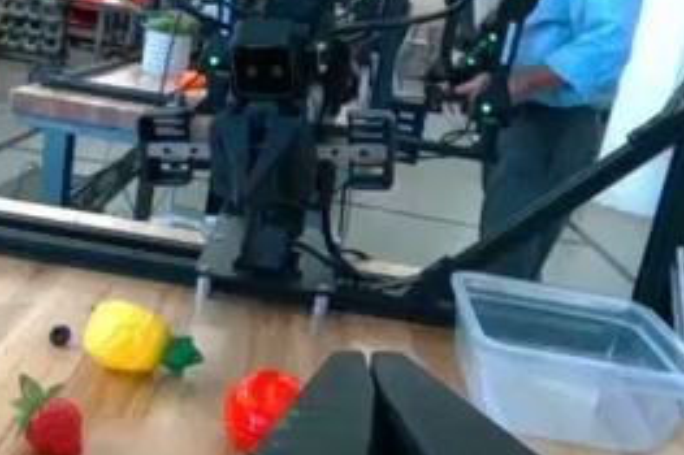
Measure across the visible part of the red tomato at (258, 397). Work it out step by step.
True size ≈ 4.6 cm
Endpoints: (229, 432), (280, 372)
Apparent size = √((280 − 229)² + (432 − 372)²) = 79 px
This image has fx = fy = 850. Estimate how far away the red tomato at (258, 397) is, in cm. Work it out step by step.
Distance = focal length × true size ÷ apparent size = 850 × 4.6 ÷ 79 = 49.5 cm
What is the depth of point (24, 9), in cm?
477.9
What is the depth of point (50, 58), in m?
4.814
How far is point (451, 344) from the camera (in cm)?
73.7
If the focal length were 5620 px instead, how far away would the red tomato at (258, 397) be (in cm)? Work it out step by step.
Distance = focal length × true size ÷ apparent size = 5620 × 4.6 ÷ 79 = 327.2 cm
